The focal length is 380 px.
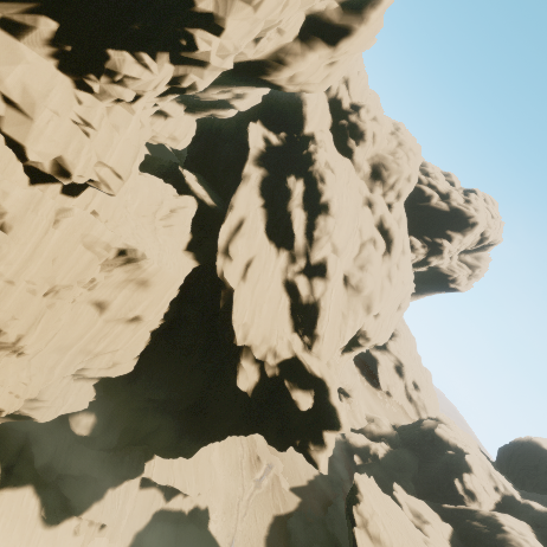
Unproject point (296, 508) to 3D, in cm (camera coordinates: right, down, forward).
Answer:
(313, 3286, 5383)

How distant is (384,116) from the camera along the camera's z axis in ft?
160

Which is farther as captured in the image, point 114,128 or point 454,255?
point 454,255

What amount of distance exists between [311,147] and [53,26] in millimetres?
26781

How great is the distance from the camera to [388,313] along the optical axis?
1642 inches

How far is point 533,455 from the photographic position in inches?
3127

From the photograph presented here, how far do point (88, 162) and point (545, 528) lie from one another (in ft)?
241

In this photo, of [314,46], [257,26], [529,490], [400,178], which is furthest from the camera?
[529,490]

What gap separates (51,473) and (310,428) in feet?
65.9

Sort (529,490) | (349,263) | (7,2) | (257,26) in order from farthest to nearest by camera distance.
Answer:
1. (529,490)
2. (349,263)
3. (257,26)
4. (7,2)

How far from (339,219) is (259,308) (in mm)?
11851

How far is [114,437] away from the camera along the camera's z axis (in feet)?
91.1

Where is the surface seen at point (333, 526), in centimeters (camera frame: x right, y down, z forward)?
(832, 3559, 5450)

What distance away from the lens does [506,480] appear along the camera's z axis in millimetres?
66268

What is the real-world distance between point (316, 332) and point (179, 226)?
14.7m

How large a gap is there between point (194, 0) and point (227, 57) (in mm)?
2696

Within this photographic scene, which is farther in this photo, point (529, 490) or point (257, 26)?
point (529, 490)

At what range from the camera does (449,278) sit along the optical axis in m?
65.5

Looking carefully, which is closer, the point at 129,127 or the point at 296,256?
the point at 129,127

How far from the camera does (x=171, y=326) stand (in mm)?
29218

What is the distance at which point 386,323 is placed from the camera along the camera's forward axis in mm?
42178

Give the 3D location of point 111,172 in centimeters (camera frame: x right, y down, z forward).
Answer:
(-729, -457, 1664)

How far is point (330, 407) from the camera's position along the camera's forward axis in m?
31.1
